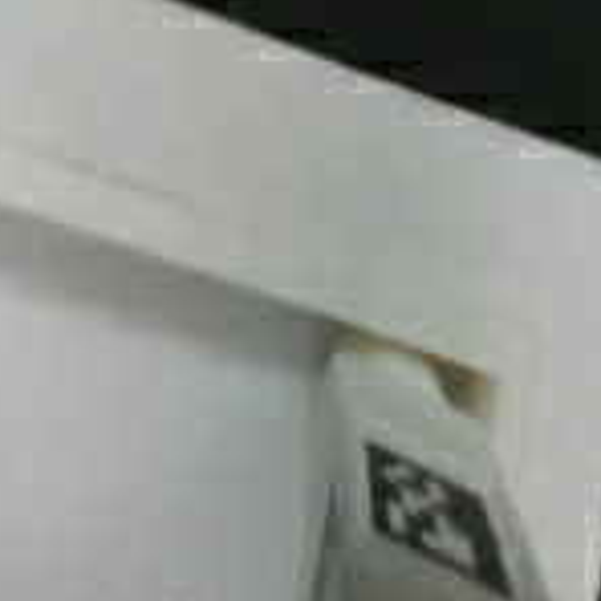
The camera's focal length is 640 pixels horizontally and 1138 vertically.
**Question:** Is the point at (343, 408) located more distant from the camera compared to the point at (119, 562)?
Options: No | Yes
**Answer:** No

**Question:** Checking: how far is the point at (83, 509) from my camera right now?
Options: 9.5 cm | 15.9 cm | 26.8 cm
**Answer:** 15.9 cm

**Question:** Work out how far the point at (428, 38) is from the camera's viewpoint.
Options: 14.7 cm | 7.3 cm
**Answer:** 14.7 cm

**Question:** How far does the point at (50, 229) lie from the point of view of this shot?
Options: 24.3 cm | 38.8 cm | 15.2 cm
**Answer:** 15.2 cm

**Question:** What depth would a depth sensor at the camera report for the point at (79, 497)?
Options: 10.3 cm | 15.9 cm
**Answer:** 15.9 cm

